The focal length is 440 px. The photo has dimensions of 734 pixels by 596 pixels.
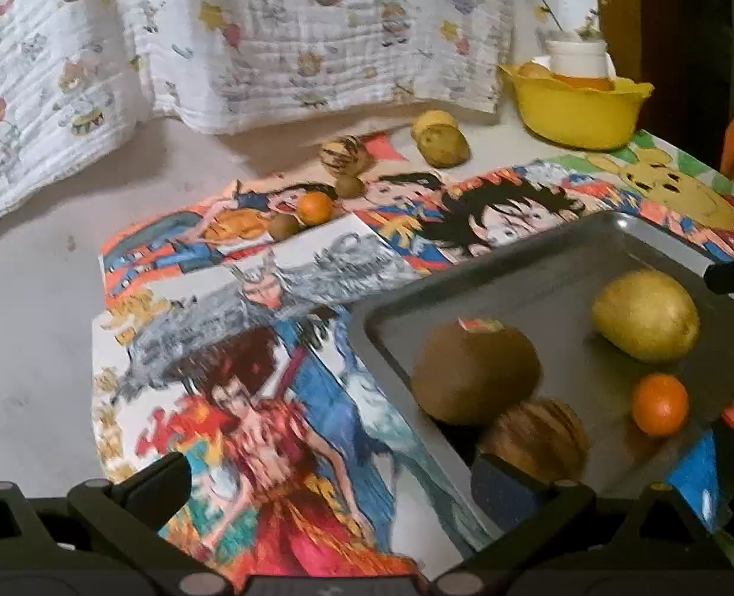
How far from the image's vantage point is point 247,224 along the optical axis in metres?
0.435

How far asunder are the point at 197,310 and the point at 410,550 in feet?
0.763

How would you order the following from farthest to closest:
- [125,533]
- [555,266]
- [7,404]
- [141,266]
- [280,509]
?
[7,404] → [141,266] → [555,266] → [280,509] → [125,533]

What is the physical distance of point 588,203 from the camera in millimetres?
408

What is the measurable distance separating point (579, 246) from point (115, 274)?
0.436m

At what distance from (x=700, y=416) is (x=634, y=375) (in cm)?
5.7

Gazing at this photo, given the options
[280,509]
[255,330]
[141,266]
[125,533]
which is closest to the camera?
[125,533]

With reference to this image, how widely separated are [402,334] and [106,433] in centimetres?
19.6

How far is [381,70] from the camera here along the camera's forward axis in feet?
1.584

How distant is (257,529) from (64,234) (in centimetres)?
41.5

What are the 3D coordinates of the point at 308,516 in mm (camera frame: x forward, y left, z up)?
(191, 27, -105)

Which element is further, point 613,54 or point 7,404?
point 613,54

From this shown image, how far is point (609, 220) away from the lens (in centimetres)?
36.3

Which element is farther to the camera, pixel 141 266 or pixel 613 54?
pixel 613 54

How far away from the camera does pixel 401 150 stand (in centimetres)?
56.2

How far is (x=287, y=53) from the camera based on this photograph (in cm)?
41.5

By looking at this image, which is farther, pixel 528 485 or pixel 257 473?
pixel 257 473

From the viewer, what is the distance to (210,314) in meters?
0.313

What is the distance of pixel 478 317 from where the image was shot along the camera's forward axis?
290 mm

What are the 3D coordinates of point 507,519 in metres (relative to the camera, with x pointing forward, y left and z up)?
(0.106, -0.040, -0.060)

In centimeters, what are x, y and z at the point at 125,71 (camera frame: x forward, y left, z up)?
(35.0, 23.3, 23.7)

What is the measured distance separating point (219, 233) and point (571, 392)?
35.5 cm

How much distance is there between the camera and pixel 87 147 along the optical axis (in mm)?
352
